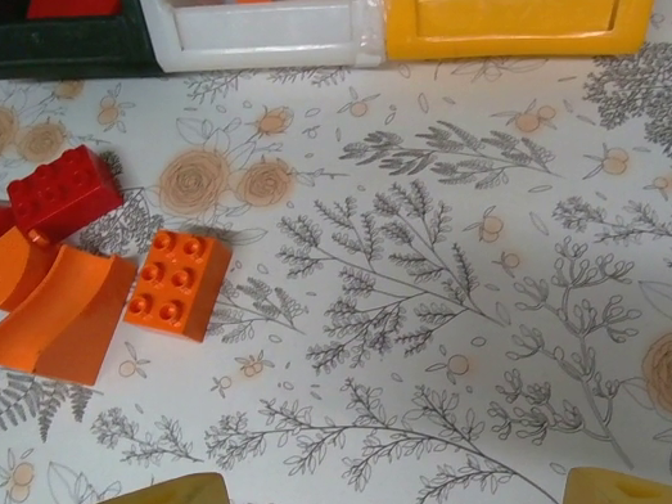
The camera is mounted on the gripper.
[request] To wedge a folded napkin into the gap between the red lego at (68, 193) and the orange brick at (185, 268), which side of the orange brick at (185, 268) should it go against, from the camera's view: right or left?
[reply] left
[request] When the orange brick at (185, 268) is spotted after the red lego at (68, 193) during a straight side-to-side glance across the photo, toward which side, right or left, is the glance moving?
[reply] right
